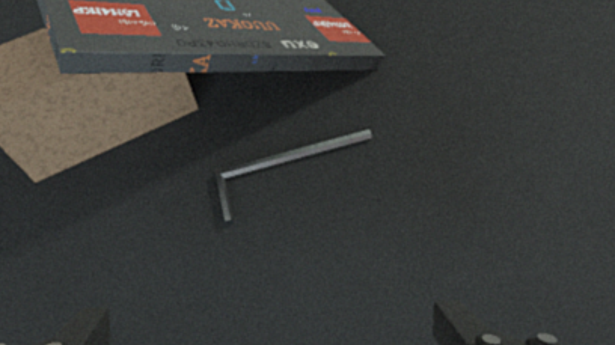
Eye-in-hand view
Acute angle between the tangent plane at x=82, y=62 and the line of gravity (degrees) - 0°
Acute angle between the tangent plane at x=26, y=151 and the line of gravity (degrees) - 0°
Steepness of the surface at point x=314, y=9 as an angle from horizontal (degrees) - 27°
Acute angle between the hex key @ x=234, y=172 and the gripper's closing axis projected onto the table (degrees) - 13°
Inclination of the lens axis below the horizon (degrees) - 55°
